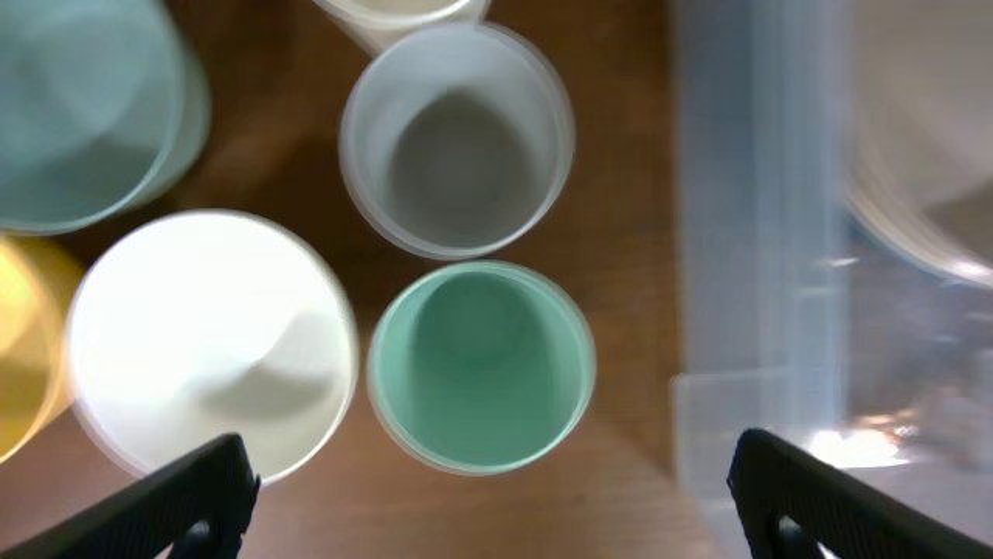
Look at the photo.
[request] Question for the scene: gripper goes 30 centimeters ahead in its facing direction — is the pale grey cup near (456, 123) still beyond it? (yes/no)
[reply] No
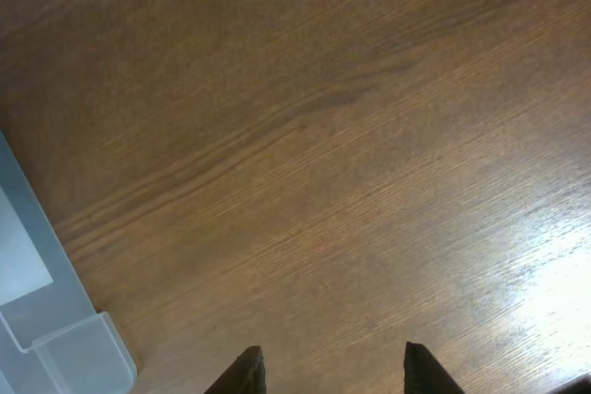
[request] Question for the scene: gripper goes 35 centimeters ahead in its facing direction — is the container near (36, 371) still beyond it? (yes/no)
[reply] No
